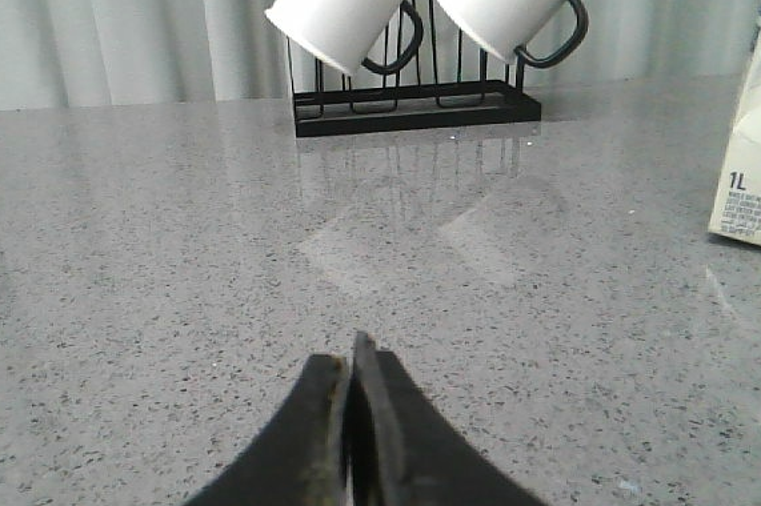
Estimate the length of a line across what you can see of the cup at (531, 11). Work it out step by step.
Actual size ≈ 11.1 cm
Endpoints: (445, 11), (585, 11)
Apparent size = 585 - 445 = 140 px
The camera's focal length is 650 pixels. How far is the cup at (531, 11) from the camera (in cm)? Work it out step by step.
Depth = focal length · actual size / apparent size = 650 · 11.1 / 140 = 51.5 cm
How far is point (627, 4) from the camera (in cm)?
73.0
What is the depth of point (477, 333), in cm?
28.1
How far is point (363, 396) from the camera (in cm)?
10.3
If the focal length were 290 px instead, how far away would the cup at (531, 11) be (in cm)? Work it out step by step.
Depth = focal length · actual size / apparent size = 290 · 11.1 / 140 = 23.0 cm
